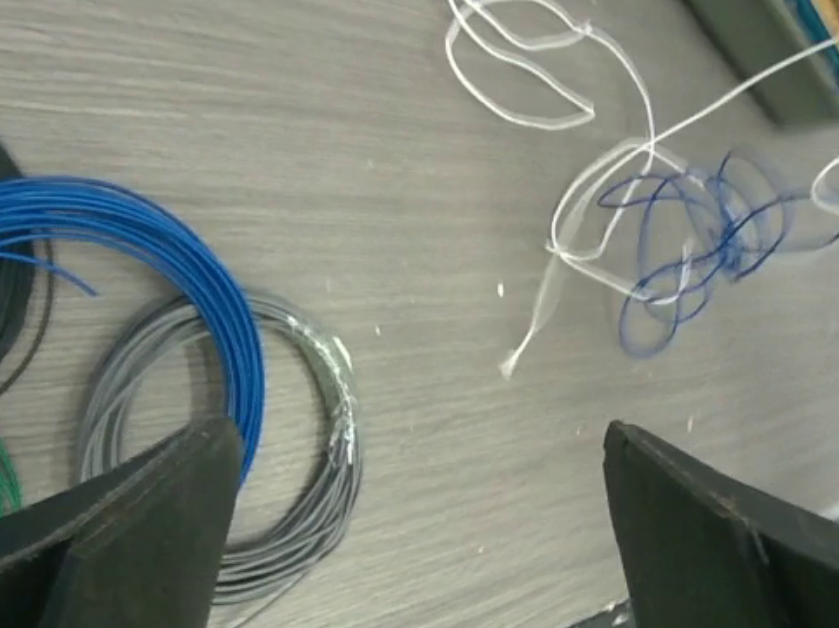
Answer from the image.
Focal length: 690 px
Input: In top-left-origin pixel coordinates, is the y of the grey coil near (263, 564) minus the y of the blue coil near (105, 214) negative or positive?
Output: positive
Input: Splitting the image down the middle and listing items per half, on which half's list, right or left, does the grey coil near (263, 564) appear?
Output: left
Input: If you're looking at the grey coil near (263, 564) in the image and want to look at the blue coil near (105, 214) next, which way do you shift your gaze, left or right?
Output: left
